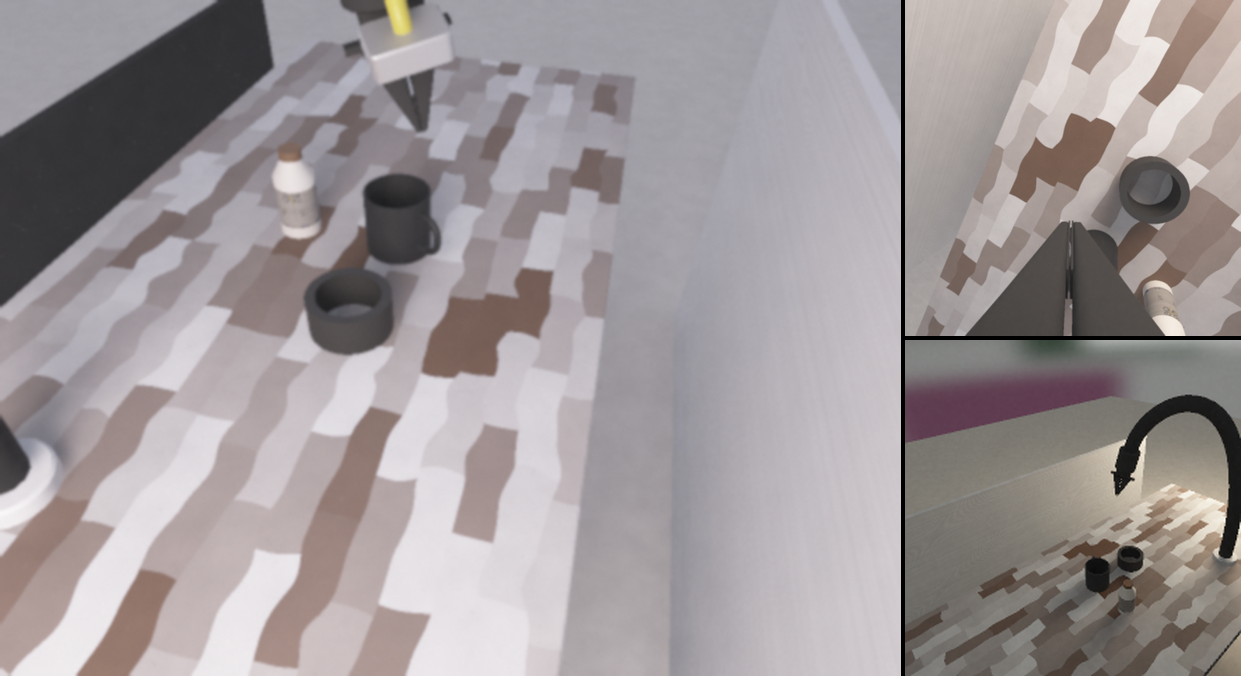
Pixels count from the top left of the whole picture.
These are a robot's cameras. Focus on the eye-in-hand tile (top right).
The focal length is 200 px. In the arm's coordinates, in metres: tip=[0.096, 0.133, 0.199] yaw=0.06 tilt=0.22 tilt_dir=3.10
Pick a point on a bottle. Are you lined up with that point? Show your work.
Bottle: at (1162, 308)
Going straight down, the gripper lands at: (1106, 151)
Gap right in the image: about 0.114 m
Gap up in the image: about -0.246 m
Image right, in the arm's axes = (cos(yaw), sin(yaw)) = (cos(0.06), sin(0.06)) = (0.998, 0.060)
Image up, in the arm's axes = (-sin(yaw), cos(yaw)) = (-0.060, 0.998)
Move = gap right * image right + gap up * image up = 0.114 * (0.998, 0.060) + (-0.246) * (-0.060, 0.998) = (0.129, -0.239) m
Target = tip + move = (0.096, 0.133) + (0.129, -0.239) = (0.225, -0.106) m
Length of the move = sqrt(0.129^2 + (-0.239)^2) = 0.272 m
Lined up (within 0.02 m)? 0.272 >= 0.02, so no
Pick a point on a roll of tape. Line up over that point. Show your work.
Roll of tape: at (1162, 207)
Going straight down, the gripper lands at: (1106, 151)
Gap right in the image: about 0.099 m
Gap up in the image: about -0.085 m
Image right, in the arm's axes = (cos(yaw), sin(yaw)) = (cos(0.06), sin(0.06)) = (0.998, 0.060)
Image up, in the arm's axes = (-sin(yaw), cos(yaw)) = (-0.060, 0.998)
Move = gap right * image right + gap up * image up = 0.099 * (0.998, 0.060) + (-0.085) * (-0.060, 0.998) = (0.104, -0.079) m
Target = tip + move = (0.096, 0.133) + (0.104, -0.079) = (0.200, 0.054) m
Length of the move = sqrt(0.104^2 + (-0.079)^2) = 0.131 m
Lined up to begin with (within 0.02 m)? 0.131 >= 0.02, so no
